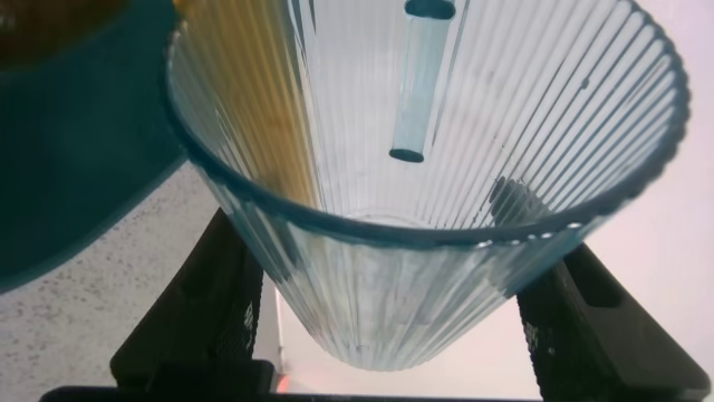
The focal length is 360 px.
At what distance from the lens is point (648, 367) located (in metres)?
0.065

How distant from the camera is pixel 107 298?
0.261m

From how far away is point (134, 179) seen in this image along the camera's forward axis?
0.139 meters

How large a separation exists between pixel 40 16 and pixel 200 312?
16.2 cm

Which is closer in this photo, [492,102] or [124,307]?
[492,102]

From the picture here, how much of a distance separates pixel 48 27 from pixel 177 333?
6.43 inches

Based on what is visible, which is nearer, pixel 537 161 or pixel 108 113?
pixel 537 161

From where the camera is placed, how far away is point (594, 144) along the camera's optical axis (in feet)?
0.296

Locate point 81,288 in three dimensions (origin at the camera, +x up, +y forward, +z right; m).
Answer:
(-0.055, 0.236, -0.179)

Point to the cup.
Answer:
(424,191)

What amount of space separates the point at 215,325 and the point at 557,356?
2.98 inches

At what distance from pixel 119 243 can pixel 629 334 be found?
0.286 metres

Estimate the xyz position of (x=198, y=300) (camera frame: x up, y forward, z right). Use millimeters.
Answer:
(-20, 75, -33)

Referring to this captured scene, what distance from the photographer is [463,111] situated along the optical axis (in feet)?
0.431

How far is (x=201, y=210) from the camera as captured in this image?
339 mm

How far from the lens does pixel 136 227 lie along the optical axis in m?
0.264

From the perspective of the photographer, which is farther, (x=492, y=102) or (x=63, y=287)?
(x=63, y=287)

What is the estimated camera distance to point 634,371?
6.5 centimetres
